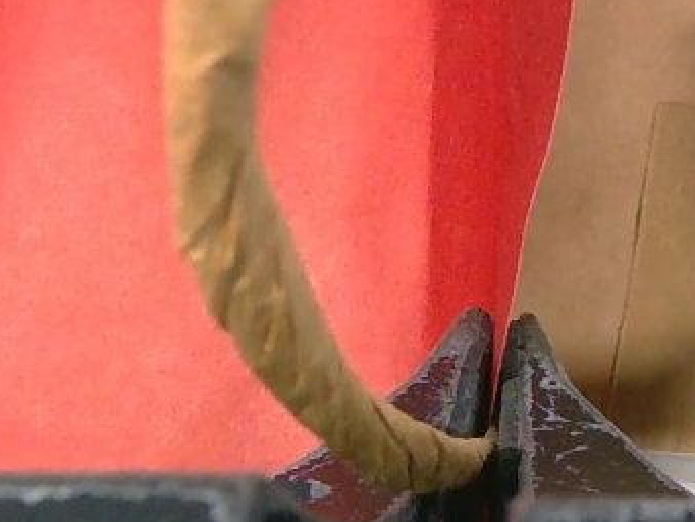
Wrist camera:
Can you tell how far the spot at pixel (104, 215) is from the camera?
10.8 in.
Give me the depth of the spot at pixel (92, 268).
10.8 in.
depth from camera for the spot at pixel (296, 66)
9.9 in.
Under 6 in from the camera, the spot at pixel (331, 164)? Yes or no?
No.
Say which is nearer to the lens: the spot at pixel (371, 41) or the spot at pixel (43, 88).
The spot at pixel (371, 41).
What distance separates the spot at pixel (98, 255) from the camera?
10.8 in.
